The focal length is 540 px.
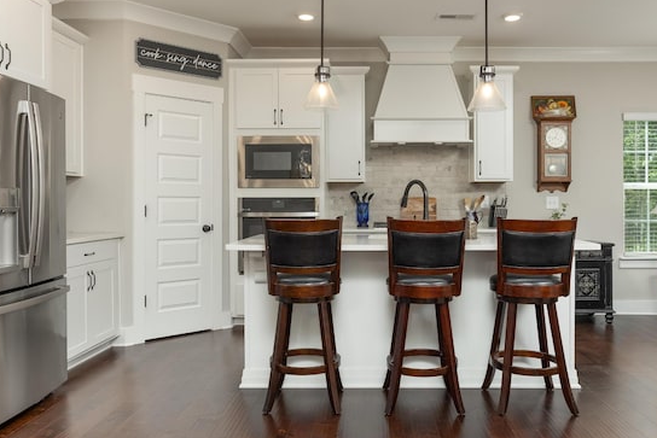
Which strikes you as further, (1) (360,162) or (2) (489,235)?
(1) (360,162)

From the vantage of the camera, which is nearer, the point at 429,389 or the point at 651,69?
the point at 429,389

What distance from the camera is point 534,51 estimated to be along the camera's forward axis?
533 centimetres

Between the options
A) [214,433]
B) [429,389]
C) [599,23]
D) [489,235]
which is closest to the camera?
[214,433]

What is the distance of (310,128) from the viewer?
488cm

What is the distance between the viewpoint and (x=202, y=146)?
15.3 ft

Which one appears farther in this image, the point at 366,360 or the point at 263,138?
the point at 263,138

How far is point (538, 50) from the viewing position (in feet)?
17.5

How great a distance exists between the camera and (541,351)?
9.83 ft

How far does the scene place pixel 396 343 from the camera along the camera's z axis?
9.42 ft

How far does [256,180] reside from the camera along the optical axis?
4842 mm

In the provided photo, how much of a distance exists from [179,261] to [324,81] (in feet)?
6.63

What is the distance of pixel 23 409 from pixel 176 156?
2283 millimetres

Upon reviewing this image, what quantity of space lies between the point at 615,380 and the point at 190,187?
3.44 meters

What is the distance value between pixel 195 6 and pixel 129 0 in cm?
49

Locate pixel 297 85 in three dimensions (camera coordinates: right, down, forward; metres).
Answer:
(-0.28, -1.22, 4.86)

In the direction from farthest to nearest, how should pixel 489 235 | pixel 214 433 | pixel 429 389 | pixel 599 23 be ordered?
pixel 599 23, pixel 489 235, pixel 429 389, pixel 214 433

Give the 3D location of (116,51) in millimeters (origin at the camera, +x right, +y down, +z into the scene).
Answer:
(-1670, -1324, 4247)

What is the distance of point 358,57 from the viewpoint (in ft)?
17.6

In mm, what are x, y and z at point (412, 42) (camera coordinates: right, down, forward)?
(788, -1655, 4997)

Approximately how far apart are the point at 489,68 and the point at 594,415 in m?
2.09

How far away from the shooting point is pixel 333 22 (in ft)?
15.1

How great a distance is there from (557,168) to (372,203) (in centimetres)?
186
